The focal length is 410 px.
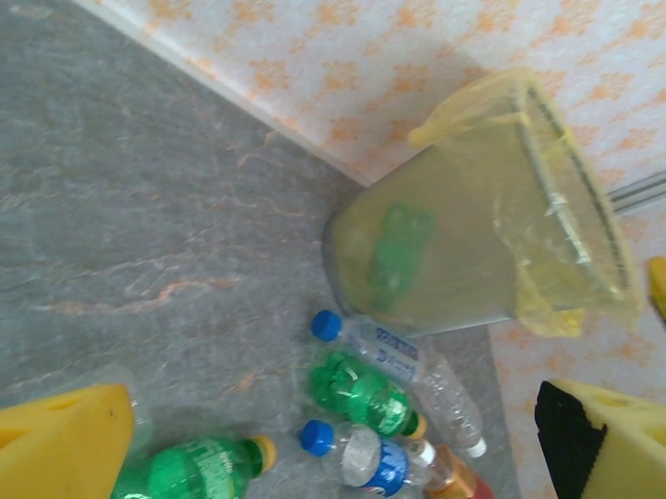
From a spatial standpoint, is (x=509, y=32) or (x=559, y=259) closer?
(x=559, y=259)

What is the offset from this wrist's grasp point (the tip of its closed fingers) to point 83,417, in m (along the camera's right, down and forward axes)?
(-0.048, -0.002, -0.015)

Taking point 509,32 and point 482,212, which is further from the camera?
point 509,32

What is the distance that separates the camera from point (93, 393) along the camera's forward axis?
0.276ft

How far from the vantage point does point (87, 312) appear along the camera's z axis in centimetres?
31.8

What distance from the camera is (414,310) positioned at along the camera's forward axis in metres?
0.480

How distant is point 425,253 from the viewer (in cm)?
43.3

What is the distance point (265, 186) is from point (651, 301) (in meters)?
0.429

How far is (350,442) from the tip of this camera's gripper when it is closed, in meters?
0.346

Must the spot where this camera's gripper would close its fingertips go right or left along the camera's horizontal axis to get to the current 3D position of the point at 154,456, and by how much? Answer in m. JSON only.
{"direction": "left", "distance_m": 0.122}

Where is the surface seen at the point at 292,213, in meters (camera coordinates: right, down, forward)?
(-0.045, -0.048, 0.530)

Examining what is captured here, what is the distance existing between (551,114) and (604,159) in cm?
27.6

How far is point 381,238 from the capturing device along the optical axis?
0.474 meters

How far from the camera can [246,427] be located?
0.376m

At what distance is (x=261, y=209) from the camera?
492 mm

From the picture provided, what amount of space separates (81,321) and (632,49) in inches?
27.09

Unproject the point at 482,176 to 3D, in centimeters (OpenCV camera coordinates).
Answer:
(14.1, -6.8, 37.2)

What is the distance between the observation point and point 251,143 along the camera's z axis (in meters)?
0.522

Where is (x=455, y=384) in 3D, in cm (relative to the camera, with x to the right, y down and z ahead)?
(16.8, 17.6, 53.8)

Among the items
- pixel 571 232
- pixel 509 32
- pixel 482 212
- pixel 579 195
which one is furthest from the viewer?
pixel 579 195

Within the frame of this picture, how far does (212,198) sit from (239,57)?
0.660 ft

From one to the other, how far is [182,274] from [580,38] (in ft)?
1.798

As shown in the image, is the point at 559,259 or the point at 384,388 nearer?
the point at 559,259

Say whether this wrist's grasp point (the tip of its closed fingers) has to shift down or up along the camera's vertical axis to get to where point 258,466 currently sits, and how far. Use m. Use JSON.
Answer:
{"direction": "down", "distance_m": 0.144}

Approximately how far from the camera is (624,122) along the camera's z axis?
0.623 meters

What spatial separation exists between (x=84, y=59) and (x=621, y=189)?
0.868 metres

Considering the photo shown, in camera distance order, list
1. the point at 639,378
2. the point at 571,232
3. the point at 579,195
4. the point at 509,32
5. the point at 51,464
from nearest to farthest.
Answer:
the point at 51,464 < the point at 571,232 < the point at 509,32 < the point at 579,195 < the point at 639,378
